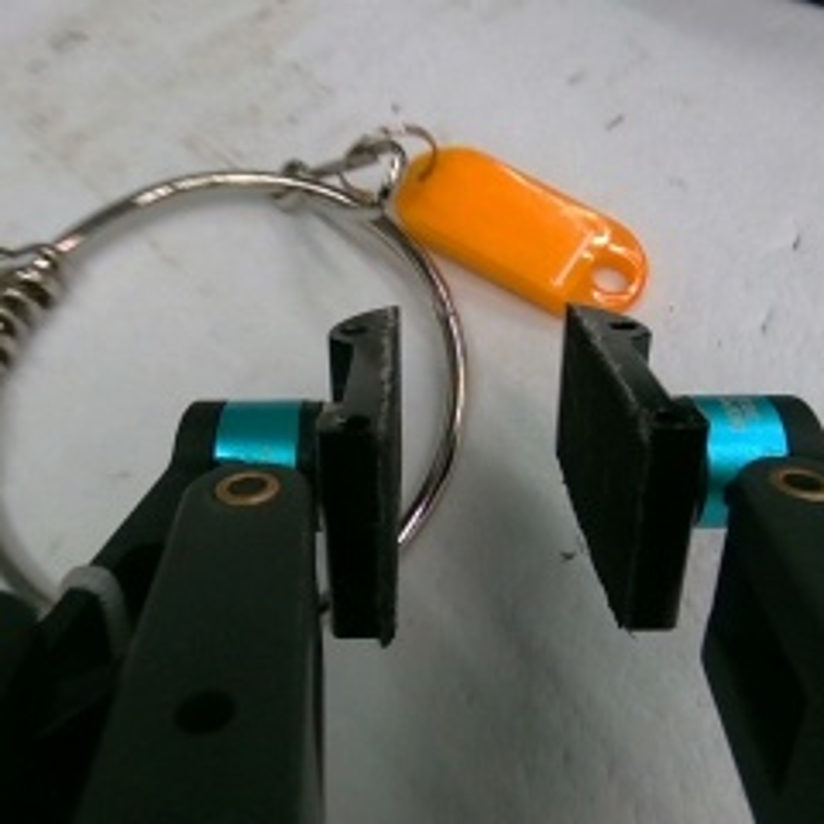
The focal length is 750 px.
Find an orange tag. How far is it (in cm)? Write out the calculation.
Pixel: (478, 214)
Edge pixels: (407, 175), (639, 295)
Size in pixels = sqrt((639 - 407)^2 + (295 - 175)^2) = 261 px
True size: about 4.6 cm
Depth = focal length * true size / size in pixels = 750 * 4.6 / 261 = 13.2 cm
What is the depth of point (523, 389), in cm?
12.2
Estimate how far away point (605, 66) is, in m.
0.156
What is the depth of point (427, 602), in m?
0.107
